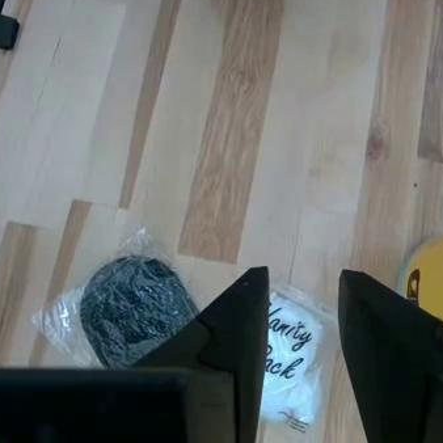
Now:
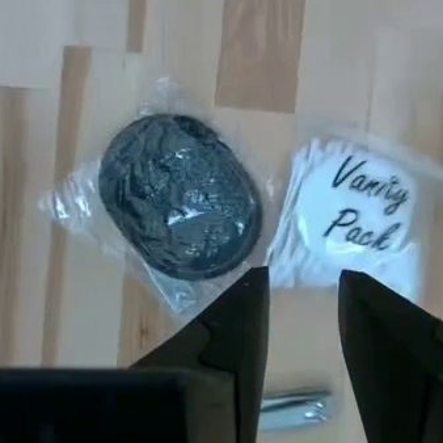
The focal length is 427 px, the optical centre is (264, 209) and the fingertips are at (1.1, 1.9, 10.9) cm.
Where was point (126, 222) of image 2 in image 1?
[96, 338]
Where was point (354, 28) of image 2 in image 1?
[285, 206]
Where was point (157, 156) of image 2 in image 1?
[128, 290]
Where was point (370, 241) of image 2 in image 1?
[279, 371]
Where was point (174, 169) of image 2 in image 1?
[139, 301]
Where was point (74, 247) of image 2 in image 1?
[51, 353]
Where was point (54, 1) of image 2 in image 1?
[71, 167]
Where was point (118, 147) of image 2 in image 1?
[99, 279]
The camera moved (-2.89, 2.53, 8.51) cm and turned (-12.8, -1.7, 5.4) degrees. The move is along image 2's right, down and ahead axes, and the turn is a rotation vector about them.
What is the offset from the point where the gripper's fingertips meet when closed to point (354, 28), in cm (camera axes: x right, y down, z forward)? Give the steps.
Match in image 1: (285, 206)
Lens distortion: small
Without the rotation = (285, 206) rotated by (12.8, 1.7, -5.4) degrees = (294, 106)
Parallax in y = 106 − 28 = 78 px
Pixels from centre = 106 − 209 = -103 px
Depth = (focal length × move down − pixels from centre × move ahead) ÷ parallax = (427 × 2.53 − (-103) × 8.51) ÷ 78 = (1080.31 − (-876.53)) ÷ 78 = 1956.84 ÷ 78 = 25.1 cm
Right of the camera ≈ 5.4 cm
Down from the camera ≈ -10.8 cm
From the fingertips = (right, down, depth) − fingertips = (5.4, -10.8, 25.1) − (1.1, 1.9, 10.9) = (4.3, -12.7, 14.2) cm
Is that point where the fingertips would close? no
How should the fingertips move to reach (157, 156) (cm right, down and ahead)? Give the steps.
Match in image 1: (128, 290)
Lens distortion: small
Without the rotation = (128, 290) rotated by (12.8, 1.7, -5.4) degrees = (148, 205)
Parallax in y = 205 − 156 = 49 px
Pixels from centre = 205 − 209 = -4 px
Depth = (focal length × move down − pixels from centre × move ahead) ÷ parallax = (427 × 2.53 − (-4) × 8.51) ÷ 49 = (1080.31 − (-34.04)) ÷ 49 = 1114.35 ÷ 49 = 22.7 cm
Right of the camera = (x − centre x) × depth ÷ focal length = (157 − 264) × 22.7 ÷ 427 = -5.7 cm
Down from the camera = (y − centre y) × depth ÷ focal length = (156 − 209) × 22.7 ÷ 427 = -2.8 cm
From the fingertips = (right, down, depth) − fingertips = (-5.7, -2.8, 22.7) − (1.1, 1.9, 10.9) = (-6.8, -4.7, 11.8) cm
Is that point where the fingertips would close? no
